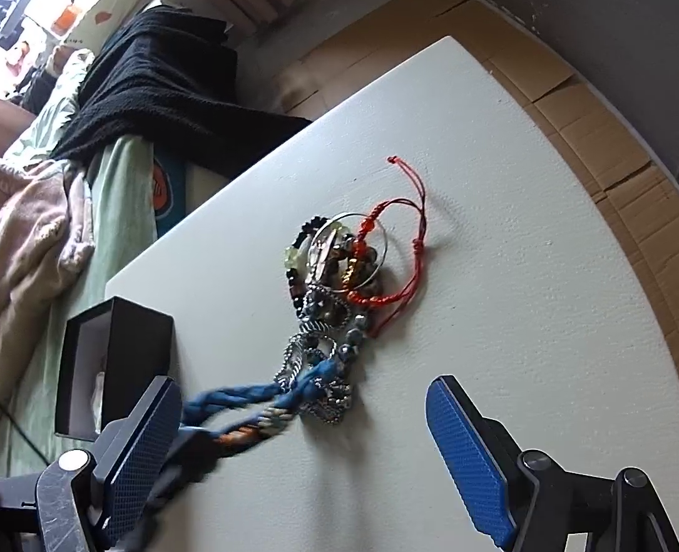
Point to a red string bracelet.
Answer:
[395,250]

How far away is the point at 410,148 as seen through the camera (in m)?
0.220

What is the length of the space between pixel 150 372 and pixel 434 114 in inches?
10.45

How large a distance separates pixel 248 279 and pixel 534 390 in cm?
19.1

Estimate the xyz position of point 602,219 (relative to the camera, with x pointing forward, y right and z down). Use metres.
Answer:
(0.146, 0.122, -0.026)

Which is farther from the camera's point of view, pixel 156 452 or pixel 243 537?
pixel 243 537

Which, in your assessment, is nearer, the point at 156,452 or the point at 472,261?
the point at 156,452

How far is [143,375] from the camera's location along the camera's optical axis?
0.820 ft

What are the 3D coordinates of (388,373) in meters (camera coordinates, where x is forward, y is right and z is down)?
(0.185, 0.024, 0.048)

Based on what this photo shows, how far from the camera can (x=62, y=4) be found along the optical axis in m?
1.171

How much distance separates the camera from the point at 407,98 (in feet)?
0.765

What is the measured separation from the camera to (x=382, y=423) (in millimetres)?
177

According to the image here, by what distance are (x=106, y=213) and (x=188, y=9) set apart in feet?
3.326

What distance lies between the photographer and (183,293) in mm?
294

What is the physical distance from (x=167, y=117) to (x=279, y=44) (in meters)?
0.806

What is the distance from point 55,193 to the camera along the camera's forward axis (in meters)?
0.493

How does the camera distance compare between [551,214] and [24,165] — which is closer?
[551,214]

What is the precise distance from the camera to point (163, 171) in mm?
630
